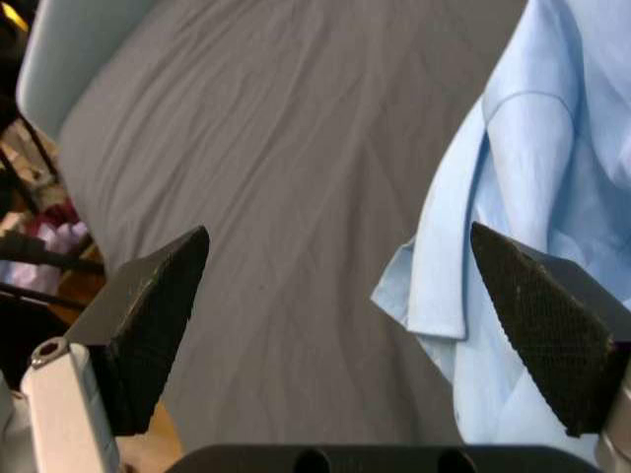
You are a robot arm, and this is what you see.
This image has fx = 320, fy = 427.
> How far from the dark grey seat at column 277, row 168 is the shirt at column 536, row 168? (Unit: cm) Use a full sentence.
From the shirt at column 536, row 168 to the dark grey seat at column 277, row 168 it is 26.8cm.
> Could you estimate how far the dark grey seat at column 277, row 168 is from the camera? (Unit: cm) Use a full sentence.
The photo places the dark grey seat at column 277, row 168 at a depth of 36.5cm.
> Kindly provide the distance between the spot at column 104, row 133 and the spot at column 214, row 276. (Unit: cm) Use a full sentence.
Measured point to point, the spot at column 104, row 133 and the spot at column 214, row 276 are 54.0cm apart.
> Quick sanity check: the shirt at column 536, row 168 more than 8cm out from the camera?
yes
